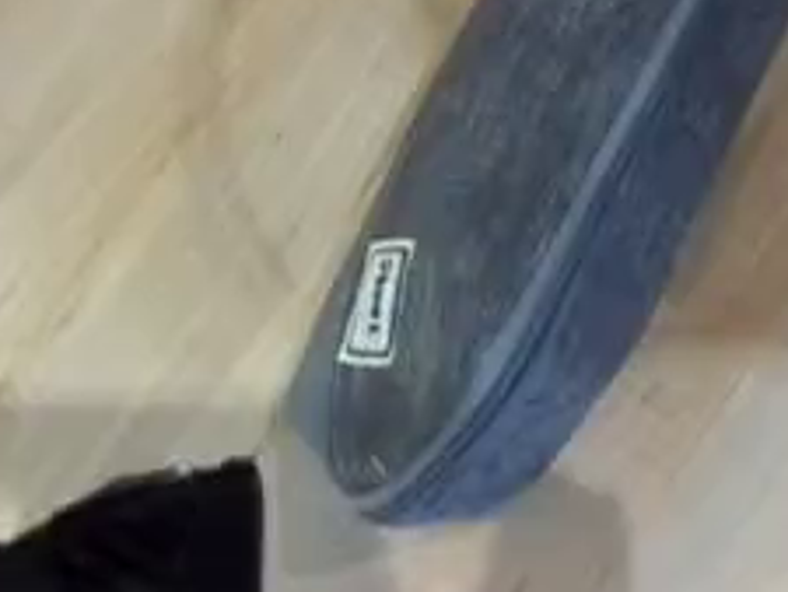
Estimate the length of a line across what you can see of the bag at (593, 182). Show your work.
True size ≈ 8.8 cm
Opposite edges: (420, 98), (688, 228)
Apparent size = √((688 − 420)² + (228 − 98)²) = 298 px
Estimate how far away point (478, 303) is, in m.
0.320
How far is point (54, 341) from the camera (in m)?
0.403
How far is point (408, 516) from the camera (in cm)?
36.5
